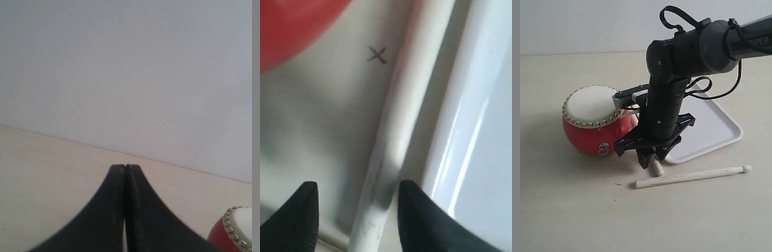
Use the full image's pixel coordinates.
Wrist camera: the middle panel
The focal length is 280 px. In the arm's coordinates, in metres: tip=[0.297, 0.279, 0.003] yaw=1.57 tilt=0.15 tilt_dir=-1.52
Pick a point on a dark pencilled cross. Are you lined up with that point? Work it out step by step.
Dark pencilled cross: pixel (376, 55)
Where the gripper would land: (364, 181)
Offset right in the picture ≈ 0.003 m
Offset up in the picture ≈ 0.060 m
Picture right, in the arm's axes = (cos(yaw), sin(yaw)) = (cos(1.57), sin(1.57)) = (0.001, 1.000)
Picture up, in the arm's axes = (-sin(yaw), cos(yaw)) = (-1.000, 0.001)
Move = offset right · picture right + offset up · picture up = 0.003 · (0.001, 1.000) + 0.060 · (-1.000, 0.001) = (-0.060, 0.003) m
New position = tip + move = (0.297, 0.279) + (-0.060, 0.003) = (0.237, 0.282) m
Length of the move = √((-0.060)² + 0.003²) = 0.060 m
Lined up (within 0.02 m)? 0.060 ≥ 0.02, so no
